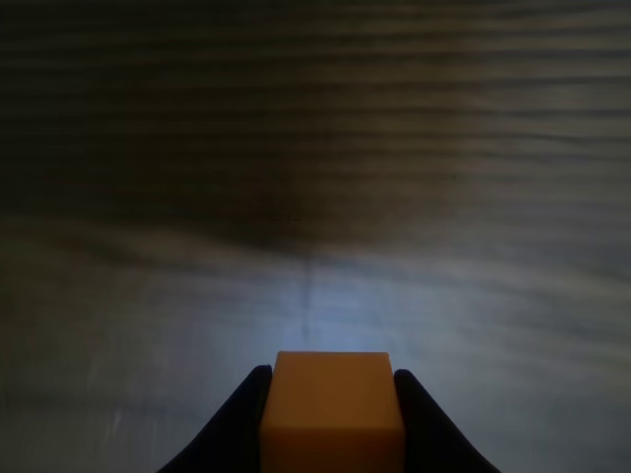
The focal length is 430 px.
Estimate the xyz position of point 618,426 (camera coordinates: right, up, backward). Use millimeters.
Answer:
(122, -76, -166)

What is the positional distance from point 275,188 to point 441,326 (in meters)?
0.08

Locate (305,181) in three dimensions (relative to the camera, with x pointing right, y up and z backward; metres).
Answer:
(-0.003, 0.019, -0.147)

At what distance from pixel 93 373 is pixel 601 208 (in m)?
0.20

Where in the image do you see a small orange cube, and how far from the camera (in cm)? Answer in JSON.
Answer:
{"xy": [330, 410], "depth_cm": 7.4}

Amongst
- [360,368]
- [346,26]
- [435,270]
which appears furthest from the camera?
[435,270]

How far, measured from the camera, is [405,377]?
9.1 centimetres

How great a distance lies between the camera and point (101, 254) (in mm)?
155

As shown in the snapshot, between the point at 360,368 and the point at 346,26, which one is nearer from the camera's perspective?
the point at 360,368

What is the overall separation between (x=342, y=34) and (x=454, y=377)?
0.13m

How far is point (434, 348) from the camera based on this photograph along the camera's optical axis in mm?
161

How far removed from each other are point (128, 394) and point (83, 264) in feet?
0.18

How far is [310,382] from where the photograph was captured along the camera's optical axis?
0.08 m

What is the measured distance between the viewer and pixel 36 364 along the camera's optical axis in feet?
0.54

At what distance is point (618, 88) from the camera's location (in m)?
0.14

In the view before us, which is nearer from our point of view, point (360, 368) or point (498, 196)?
point (360, 368)

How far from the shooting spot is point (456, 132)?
5.64 inches

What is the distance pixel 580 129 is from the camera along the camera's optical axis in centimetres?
14.4
